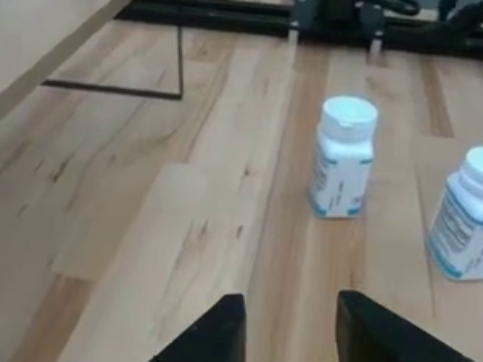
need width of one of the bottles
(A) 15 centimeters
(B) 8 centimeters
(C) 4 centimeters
C
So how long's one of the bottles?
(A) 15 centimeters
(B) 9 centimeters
B
